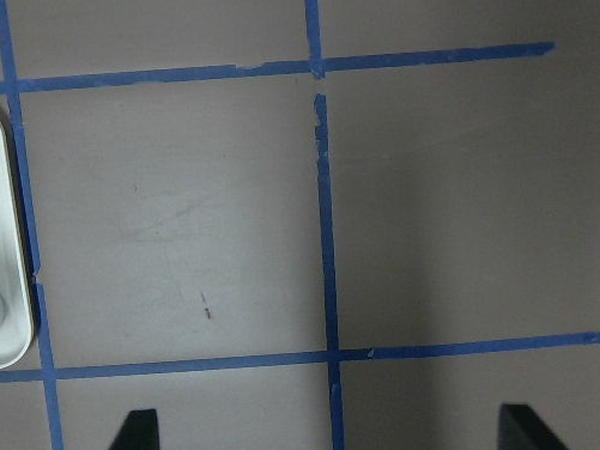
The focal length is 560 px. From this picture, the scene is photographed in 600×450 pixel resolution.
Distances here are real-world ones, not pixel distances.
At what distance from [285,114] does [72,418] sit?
12.36 inches

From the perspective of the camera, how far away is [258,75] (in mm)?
431

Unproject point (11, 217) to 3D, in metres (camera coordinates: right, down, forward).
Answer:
(-0.230, -0.006, 0.435)

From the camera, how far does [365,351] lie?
1.542 ft

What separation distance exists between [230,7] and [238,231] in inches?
6.86

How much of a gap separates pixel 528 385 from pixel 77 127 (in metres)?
0.430

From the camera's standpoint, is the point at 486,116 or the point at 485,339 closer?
the point at 486,116

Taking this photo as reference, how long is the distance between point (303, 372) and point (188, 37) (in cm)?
28.8

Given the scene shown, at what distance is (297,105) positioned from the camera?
1.431ft

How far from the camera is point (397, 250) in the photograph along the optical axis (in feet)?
1.501

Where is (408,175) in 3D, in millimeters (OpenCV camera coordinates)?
(87, -40, 448)

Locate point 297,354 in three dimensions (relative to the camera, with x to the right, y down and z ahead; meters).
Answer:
(-0.002, 0.109, 0.468)

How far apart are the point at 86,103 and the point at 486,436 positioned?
1.422 ft

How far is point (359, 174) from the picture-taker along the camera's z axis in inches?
17.57

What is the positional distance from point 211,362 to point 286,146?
0.191 meters

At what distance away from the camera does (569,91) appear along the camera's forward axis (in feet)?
1.450

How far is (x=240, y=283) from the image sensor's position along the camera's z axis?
45.7 cm

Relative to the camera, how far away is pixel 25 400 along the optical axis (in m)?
0.466

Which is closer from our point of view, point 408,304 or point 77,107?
point 77,107

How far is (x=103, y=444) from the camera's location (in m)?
0.475
